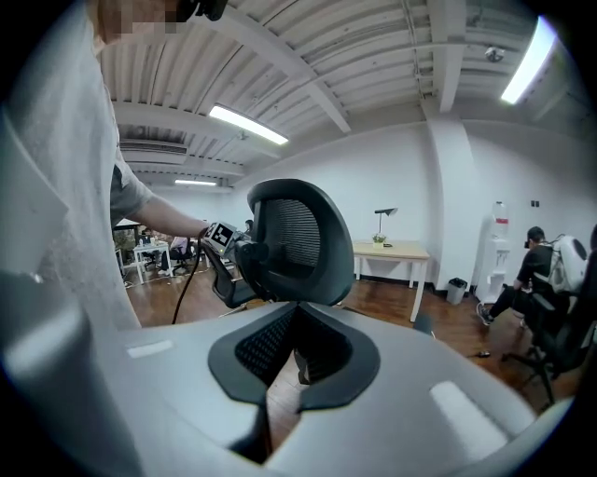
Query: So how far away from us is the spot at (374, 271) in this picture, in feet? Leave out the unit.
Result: 7.1
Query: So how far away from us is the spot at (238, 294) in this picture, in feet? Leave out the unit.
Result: 3.7
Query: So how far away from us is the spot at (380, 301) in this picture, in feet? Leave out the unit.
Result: 5.3
